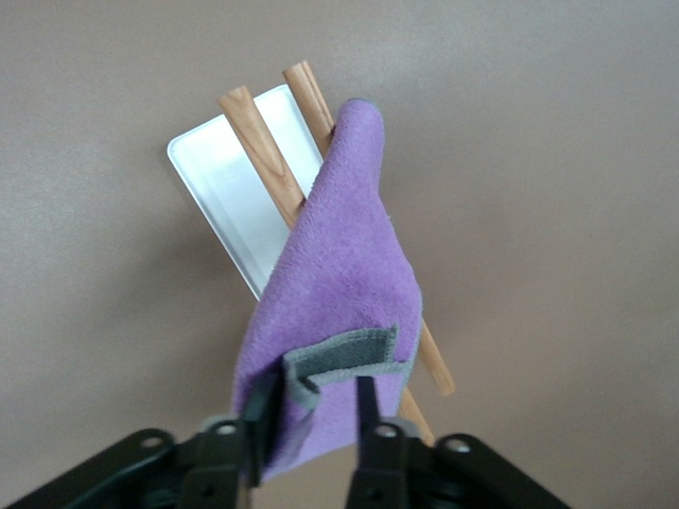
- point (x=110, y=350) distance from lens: 29 cm
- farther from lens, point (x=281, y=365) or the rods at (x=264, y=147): The rods at (x=264, y=147)
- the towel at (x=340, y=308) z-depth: 16 cm
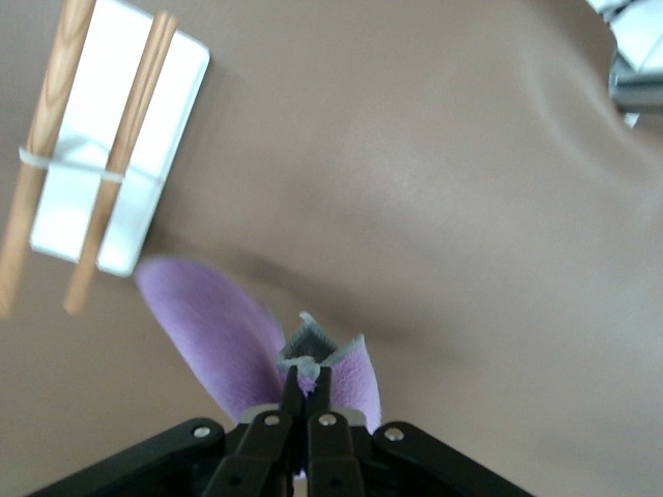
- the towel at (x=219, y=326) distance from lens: 17 cm
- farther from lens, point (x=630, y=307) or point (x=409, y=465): Point (x=630, y=307)
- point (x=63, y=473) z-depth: 48 cm
